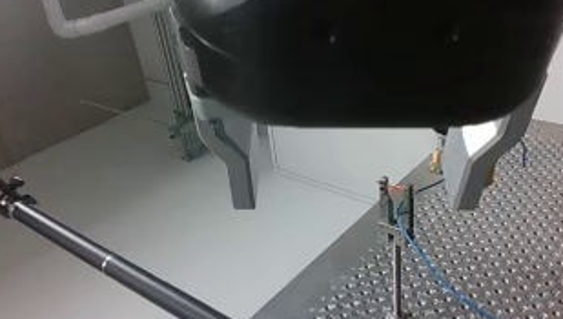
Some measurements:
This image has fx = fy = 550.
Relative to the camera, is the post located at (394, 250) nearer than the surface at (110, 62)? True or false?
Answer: True
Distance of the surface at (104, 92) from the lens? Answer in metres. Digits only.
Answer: 2.79
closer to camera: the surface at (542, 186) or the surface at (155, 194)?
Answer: surface at (542, 186)
